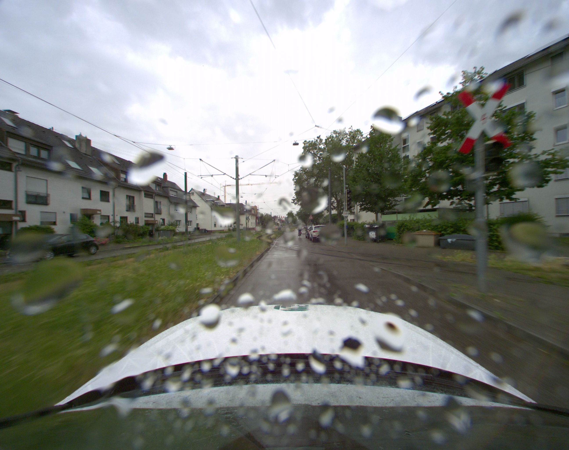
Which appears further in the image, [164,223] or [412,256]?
[164,223]

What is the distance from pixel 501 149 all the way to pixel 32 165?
28001 mm

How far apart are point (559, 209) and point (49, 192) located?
41.3 meters

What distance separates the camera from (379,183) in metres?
20.2

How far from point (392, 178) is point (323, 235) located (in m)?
7.68

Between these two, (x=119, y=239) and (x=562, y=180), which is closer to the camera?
(x=562, y=180)

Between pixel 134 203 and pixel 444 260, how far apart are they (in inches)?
1337

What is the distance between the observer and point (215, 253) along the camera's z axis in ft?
27.5

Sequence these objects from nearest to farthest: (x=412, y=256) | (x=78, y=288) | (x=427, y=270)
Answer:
(x=78, y=288) < (x=427, y=270) < (x=412, y=256)

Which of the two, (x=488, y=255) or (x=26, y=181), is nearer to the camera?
(x=488, y=255)

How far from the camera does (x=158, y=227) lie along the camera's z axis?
32269mm

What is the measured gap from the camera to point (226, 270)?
627 cm

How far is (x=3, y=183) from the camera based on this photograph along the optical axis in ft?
50.2

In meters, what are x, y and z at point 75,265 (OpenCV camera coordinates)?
(-8.73, 1.69, 8.71)

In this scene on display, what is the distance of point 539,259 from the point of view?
6.64 m

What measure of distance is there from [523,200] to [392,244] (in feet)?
43.4

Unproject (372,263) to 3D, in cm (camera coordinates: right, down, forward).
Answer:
(325, 151, 823)

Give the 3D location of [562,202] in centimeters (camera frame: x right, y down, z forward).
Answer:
(2027, -153, 1574)

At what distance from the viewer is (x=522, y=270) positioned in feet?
20.0

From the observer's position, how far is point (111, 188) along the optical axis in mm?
25203

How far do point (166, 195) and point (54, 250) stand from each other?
25683mm

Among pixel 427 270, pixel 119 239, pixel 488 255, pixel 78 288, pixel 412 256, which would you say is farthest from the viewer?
pixel 119 239

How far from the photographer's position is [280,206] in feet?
183
